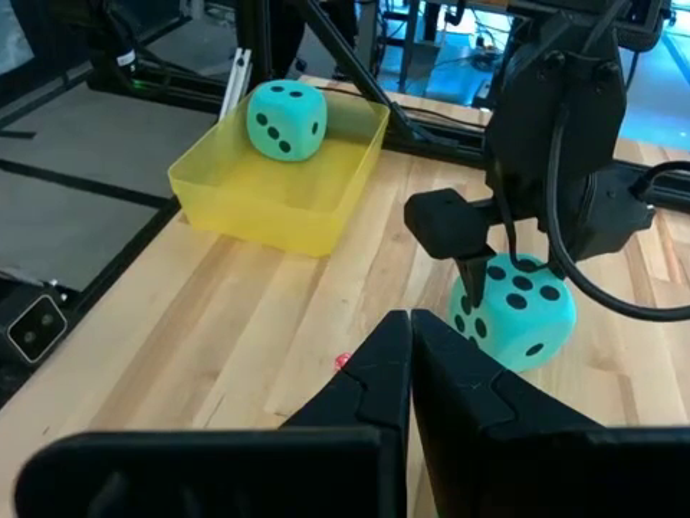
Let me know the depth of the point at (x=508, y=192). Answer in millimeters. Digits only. 319
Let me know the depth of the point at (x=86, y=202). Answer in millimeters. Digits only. 1956
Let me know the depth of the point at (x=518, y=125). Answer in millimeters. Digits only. 232
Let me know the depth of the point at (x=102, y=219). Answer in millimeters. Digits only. 1885
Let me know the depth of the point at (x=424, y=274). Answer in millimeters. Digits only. 498
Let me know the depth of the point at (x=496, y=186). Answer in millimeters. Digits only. 328
